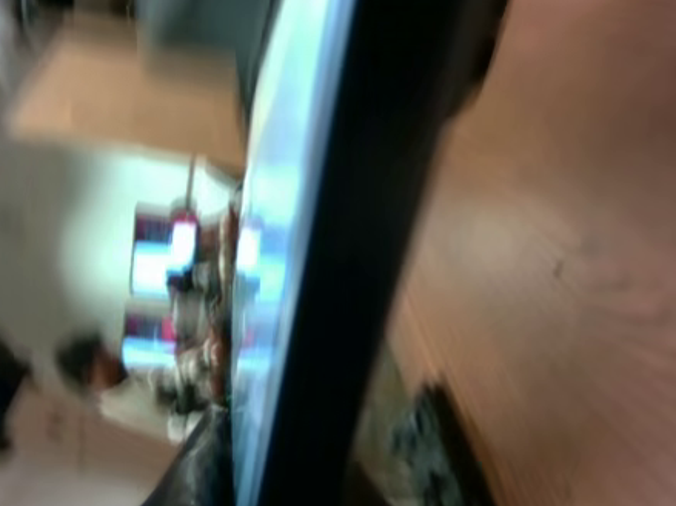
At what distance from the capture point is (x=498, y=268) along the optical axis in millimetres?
443

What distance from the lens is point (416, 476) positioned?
460 millimetres

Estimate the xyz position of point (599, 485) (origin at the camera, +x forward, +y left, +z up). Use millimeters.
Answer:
(322, -157, -140)

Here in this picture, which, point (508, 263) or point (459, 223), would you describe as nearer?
point (508, 263)

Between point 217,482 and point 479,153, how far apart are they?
467 millimetres

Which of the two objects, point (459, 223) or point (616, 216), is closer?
point (616, 216)

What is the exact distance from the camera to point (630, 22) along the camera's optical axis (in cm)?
34.2

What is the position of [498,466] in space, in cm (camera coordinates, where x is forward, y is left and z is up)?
(41.1, -12.5, -16.9)

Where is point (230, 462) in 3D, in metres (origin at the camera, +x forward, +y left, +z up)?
(0.076, 0.017, -0.032)

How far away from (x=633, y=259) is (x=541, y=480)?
166mm

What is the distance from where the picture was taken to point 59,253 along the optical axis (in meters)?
4.084

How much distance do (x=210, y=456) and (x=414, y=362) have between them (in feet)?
1.669

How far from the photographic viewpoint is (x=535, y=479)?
37.3cm

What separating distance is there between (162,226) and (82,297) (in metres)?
1.238

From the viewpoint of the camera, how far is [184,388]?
1989mm

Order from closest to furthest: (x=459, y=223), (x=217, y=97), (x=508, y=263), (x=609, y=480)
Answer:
(x=609, y=480), (x=508, y=263), (x=459, y=223), (x=217, y=97)

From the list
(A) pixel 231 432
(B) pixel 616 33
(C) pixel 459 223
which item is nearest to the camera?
(A) pixel 231 432

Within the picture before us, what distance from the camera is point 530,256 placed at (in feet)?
1.330

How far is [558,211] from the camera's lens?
0.382m

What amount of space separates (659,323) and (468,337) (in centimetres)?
18.6

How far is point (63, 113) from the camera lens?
0.766 m

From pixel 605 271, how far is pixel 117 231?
426.4cm

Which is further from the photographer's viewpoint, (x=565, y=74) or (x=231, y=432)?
(x=565, y=74)
